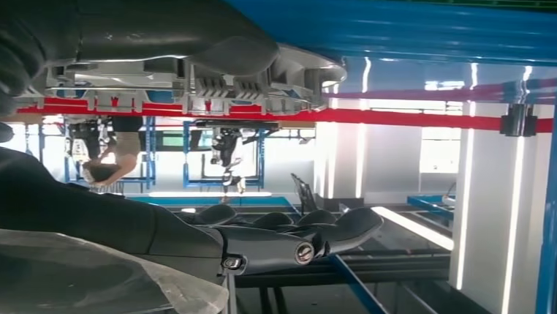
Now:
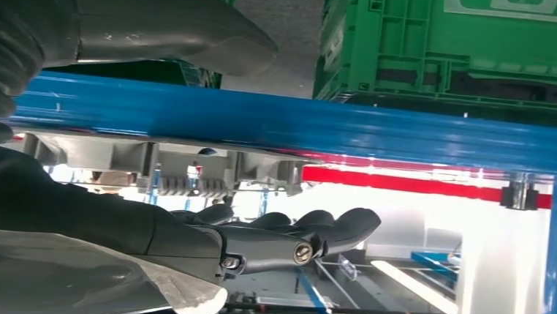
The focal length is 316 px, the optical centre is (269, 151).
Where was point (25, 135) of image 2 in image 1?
hidden
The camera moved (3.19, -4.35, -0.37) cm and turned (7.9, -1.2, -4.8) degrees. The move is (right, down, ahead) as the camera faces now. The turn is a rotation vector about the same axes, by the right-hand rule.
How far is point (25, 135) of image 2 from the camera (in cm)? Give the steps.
Match in image 1: hidden, so can't triangulate
Depth by eye ≈ 20.7 cm
